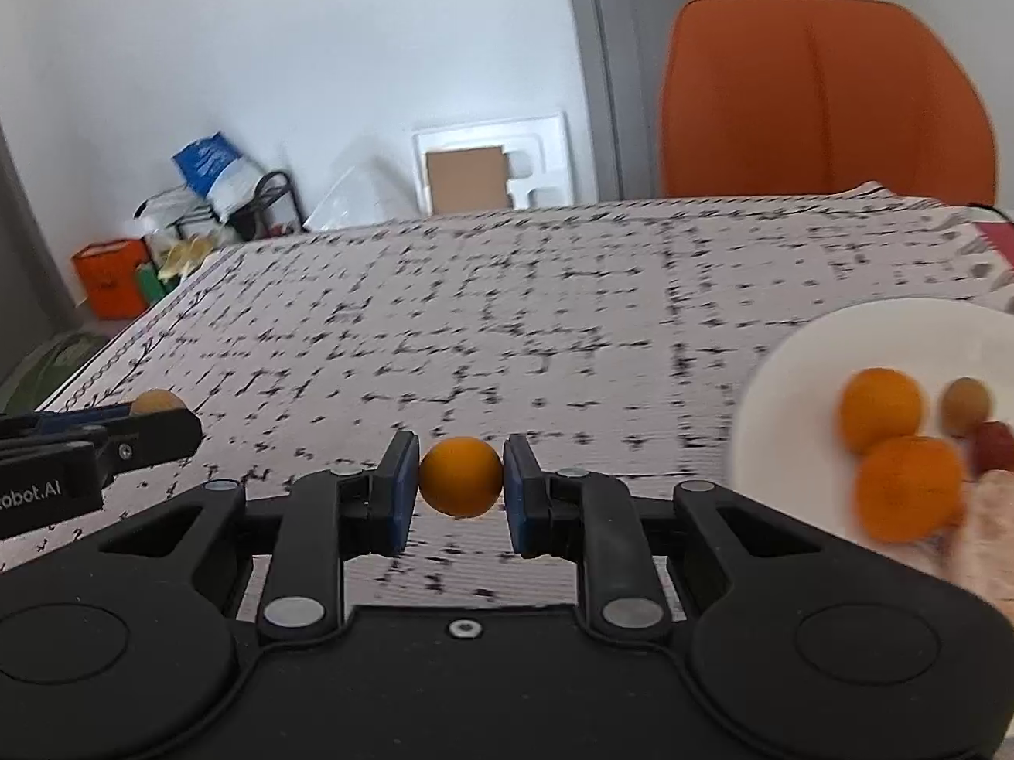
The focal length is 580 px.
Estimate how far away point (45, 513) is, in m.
0.112
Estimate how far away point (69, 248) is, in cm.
229.4
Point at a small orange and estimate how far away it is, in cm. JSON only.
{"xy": [459, 472], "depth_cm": 11.6}
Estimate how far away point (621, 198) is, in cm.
165.4
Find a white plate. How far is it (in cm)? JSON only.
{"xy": [790, 461], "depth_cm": 18.1}
